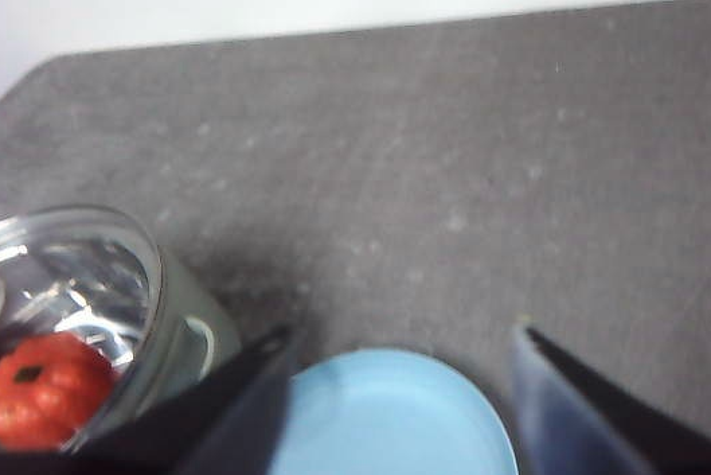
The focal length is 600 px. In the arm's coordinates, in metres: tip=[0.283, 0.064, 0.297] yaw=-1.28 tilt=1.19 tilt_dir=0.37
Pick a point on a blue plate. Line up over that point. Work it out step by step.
Blue plate: pixel (386, 424)
Going straight down, the gripper lands: below the image
Offset right in the image ≈ -0.066 m
Offset up in the image ≈ 0.129 m
Image right, in the arm's axes = (cos(yaw), sin(yaw)) = (cos(-1.28), sin(-1.28)) = (0.287, -0.958)
Image up, in the arm's axes = (-sin(yaw), cos(yaw)) = (0.958, 0.287)
Move = offset right × image right + offset up × image up = -0.066 × (0.287, -0.958) + 0.129 × (0.958, 0.287) = (0.105, 0.100) m
New position = tip + move = (0.283, 0.064) + (0.105, 0.100) = (0.388, 0.164) m
Length of the move = √(0.105² + 0.100²) = 0.145 m
Lined up before the move (within 0.02 m)? 0.145 ≥ 0.02, so no
